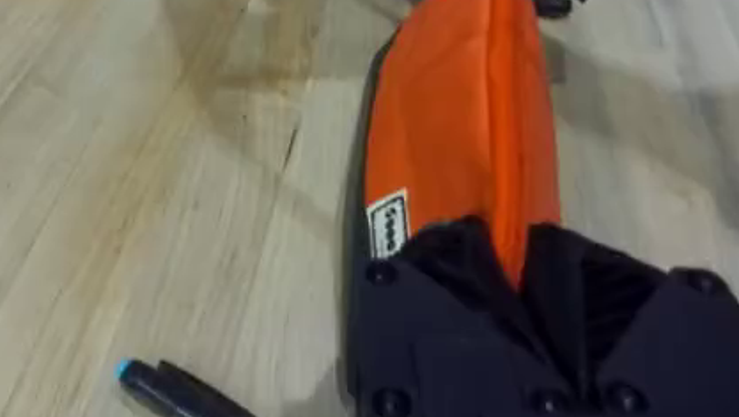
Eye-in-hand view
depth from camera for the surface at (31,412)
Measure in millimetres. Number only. 220
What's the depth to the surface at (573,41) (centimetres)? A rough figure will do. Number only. 42
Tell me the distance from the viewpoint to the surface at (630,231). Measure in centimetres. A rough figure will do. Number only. 33
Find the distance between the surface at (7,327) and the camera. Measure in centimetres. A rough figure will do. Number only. 24
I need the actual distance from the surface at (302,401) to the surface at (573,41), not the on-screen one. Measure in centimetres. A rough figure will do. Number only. 30
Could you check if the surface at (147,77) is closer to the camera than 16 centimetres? No.
